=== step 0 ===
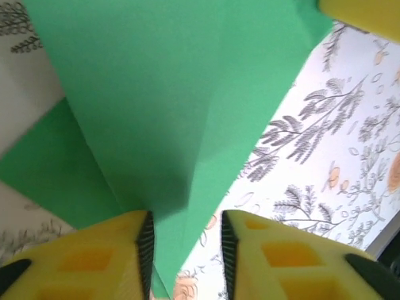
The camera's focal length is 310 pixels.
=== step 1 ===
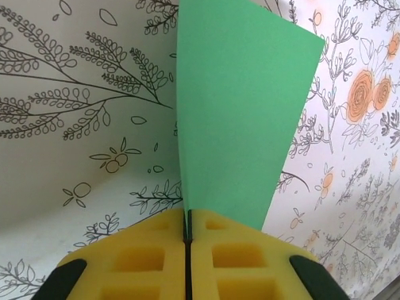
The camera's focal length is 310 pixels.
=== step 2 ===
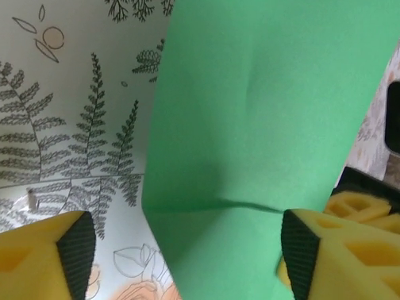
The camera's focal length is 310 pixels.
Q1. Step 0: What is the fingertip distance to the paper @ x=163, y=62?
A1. ~1.9 in

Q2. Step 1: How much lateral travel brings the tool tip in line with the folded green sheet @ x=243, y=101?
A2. right by 0.9 in

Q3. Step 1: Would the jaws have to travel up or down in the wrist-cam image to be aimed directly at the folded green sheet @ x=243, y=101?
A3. up

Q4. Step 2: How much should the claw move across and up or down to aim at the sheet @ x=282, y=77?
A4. right by 1.3 in, up by 1.4 in

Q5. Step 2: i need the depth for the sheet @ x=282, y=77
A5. ~4.1 in

